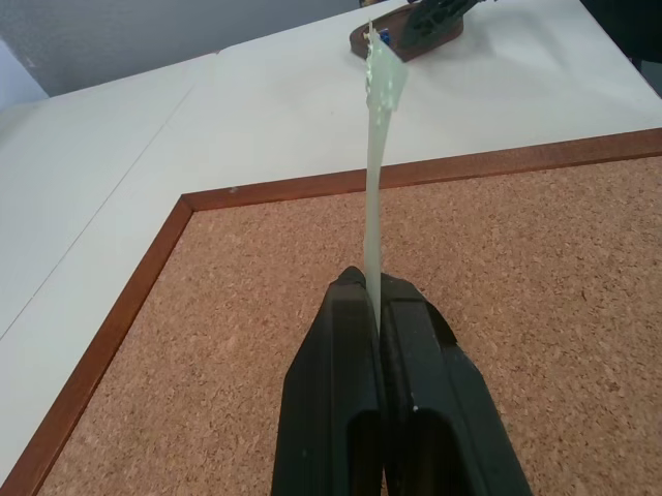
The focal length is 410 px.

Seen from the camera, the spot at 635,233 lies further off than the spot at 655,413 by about 41mm.
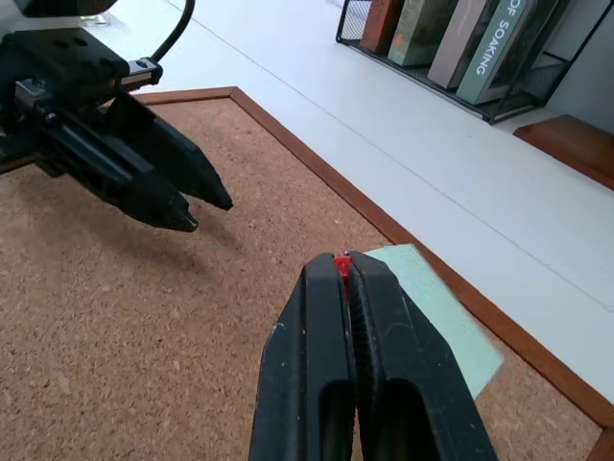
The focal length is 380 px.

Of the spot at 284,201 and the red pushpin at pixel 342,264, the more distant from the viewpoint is the spot at 284,201.
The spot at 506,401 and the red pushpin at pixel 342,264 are 138mm apart.
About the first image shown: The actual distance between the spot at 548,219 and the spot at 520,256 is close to 24mm.
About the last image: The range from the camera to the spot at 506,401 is 175mm.
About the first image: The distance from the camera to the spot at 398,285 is 82mm.
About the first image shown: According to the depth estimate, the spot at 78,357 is 224mm from the camera.
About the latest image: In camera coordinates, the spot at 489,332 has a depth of 203mm.
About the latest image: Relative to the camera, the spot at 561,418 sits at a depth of 175mm.
